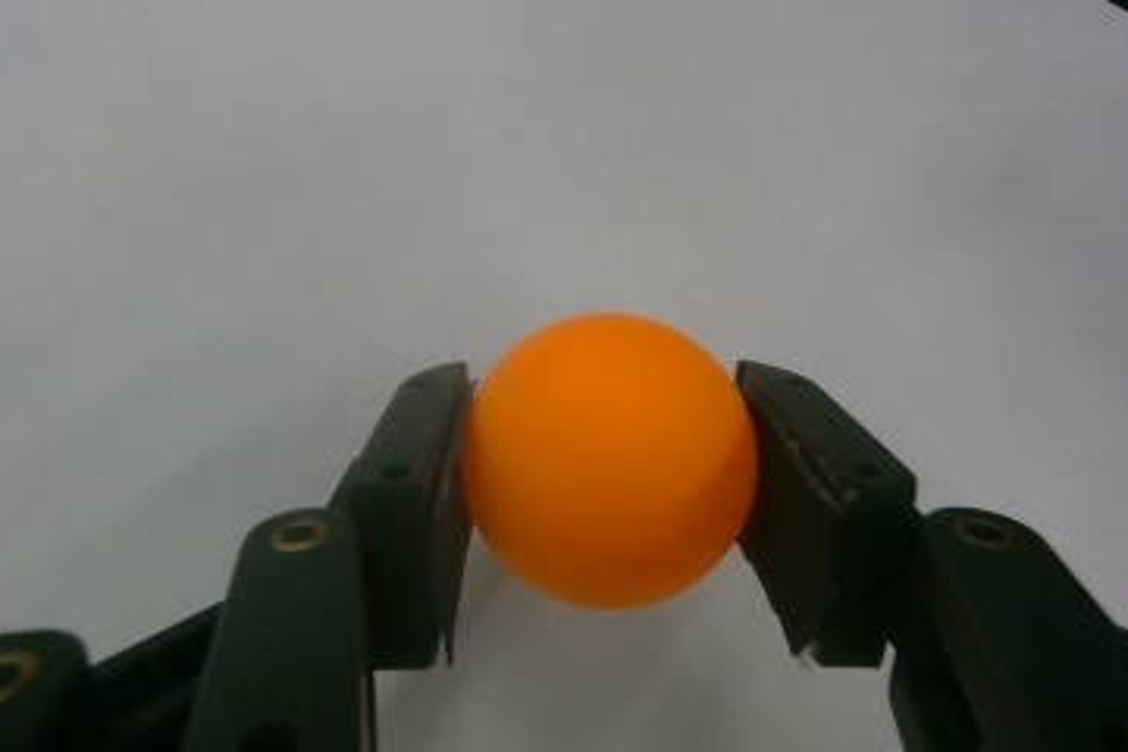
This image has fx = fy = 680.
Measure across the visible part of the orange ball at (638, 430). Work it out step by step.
True span ≈ 3.3 cm
Endpoints: (506, 563), (710, 359)
Apparent span = √((710 − 506)² + (563 − 359)²) = 288 px
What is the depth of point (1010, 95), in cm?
24.8
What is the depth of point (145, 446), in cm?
12.8
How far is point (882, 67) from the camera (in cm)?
24.0
